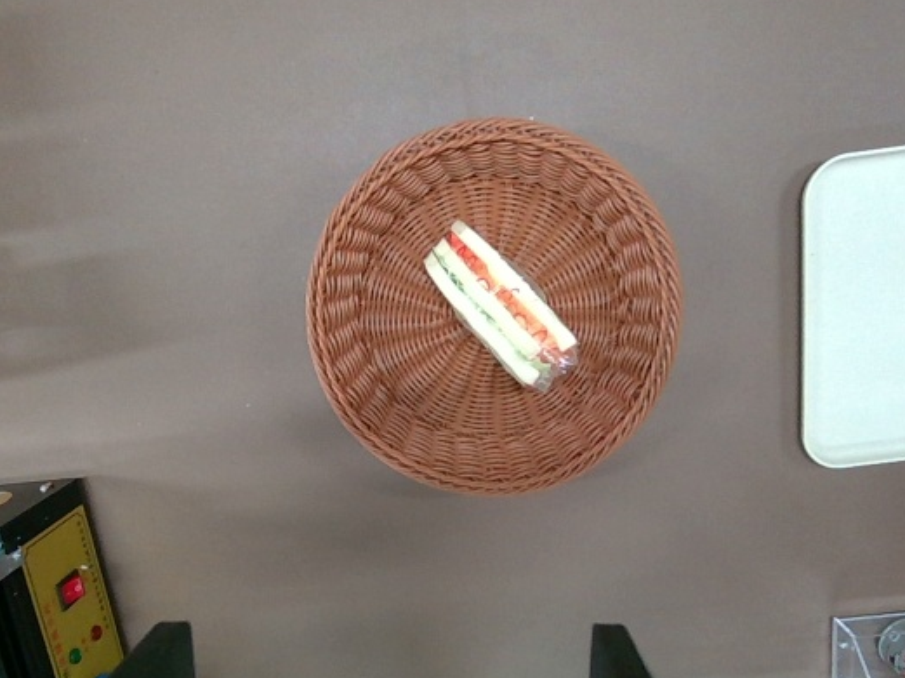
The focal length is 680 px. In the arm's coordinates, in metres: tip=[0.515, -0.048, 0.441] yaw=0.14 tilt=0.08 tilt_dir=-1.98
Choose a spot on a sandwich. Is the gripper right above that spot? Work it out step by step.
Sandwich: pixel (499, 305)
Where the gripper would land: (450, 364)
Offset right in the image ≈ 0.038 m
Offset up in the image ≈ 0.056 m
Image right, in the arm's axes = (cos(yaw), sin(yaw)) = (cos(0.14), sin(0.14)) = (0.990, 0.140)
Image up, in the arm's axes = (-sin(yaw), cos(yaw)) = (-0.140, 0.990)
Move = offset right × image right + offset up × image up = 0.038 × (0.990, 0.140) + 0.056 × (-0.140, 0.990) = (0.030, 0.061) m
Goal = tip + move = (0.515, -0.048) + (0.030, 0.061) = (0.545, 0.013) m
Distance to move = √(0.030² + 0.061²) = 0.068 m
Lined up (within 0.02 m)? 0.068 ≥ 0.02, so no
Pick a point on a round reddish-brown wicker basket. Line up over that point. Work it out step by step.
Round reddish-brown wicker basket: pixel (391, 409)
Where the gripper would land: (450, 364)
Offset right in the image ≈ -0.051 m
Offset up in the image ≈ -0.037 m
Image right, in the arm's axes = (cos(yaw), sin(yaw)) = (cos(0.14), sin(0.14)) = (0.990, 0.140)
Image up, in the arm's axes = (-sin(yaw), cos(yaw)) = (-0.140, 0.990)
Move = offset right × image right + offset up × image up = -0.051 × (0.990, 0.140) + (-0.037) × (-0.140, 0.990) = (-0.045, -0.044) m
Goal = tip + move = (0.515, -0.048) + (-0.045, -0.044) = (0.470, -0.092) m
Distance to move = √((-0.045)² + (-0.044)²) = 0.063 m
Lined up to begin with (within 0.02 m)? 0.063 ≥ 0.02, so no
